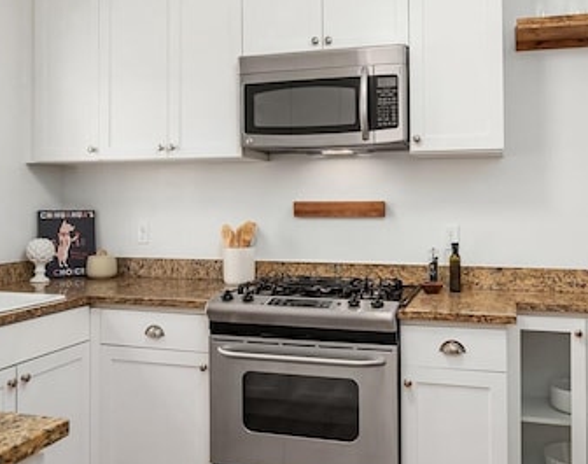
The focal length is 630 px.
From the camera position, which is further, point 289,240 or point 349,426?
point 289,240

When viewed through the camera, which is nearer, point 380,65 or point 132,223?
point 380,65

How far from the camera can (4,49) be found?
10.1 feet

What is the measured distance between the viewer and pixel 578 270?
8.89 feet

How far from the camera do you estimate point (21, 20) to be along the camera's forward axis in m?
3.18

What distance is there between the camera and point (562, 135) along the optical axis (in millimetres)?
2723

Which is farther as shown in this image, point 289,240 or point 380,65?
point 289,240

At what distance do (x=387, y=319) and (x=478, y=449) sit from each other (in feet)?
1.82

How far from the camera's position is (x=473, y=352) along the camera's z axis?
7.25 feet

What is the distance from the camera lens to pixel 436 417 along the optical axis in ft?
7.38

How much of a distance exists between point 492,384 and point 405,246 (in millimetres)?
896

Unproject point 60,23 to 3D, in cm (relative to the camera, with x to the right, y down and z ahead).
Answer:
(-114, -102, 314)

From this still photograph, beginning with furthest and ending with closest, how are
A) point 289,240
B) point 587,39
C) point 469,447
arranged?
point 289,240
point 587,39
point 469,447

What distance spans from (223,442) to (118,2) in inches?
81.3

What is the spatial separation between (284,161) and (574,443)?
1.76 meters

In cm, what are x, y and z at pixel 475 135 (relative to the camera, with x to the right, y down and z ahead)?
(73, -39, 251)

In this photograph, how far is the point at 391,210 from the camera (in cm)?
294

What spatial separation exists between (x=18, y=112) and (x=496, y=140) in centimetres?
229

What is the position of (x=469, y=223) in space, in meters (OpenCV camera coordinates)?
(0.80, -0.04, 2.84)

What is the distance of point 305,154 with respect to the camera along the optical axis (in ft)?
9.79

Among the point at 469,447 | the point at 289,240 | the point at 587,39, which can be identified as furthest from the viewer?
the point at 289,240

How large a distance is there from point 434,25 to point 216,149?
1096 mm

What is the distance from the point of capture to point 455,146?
2.54 metres
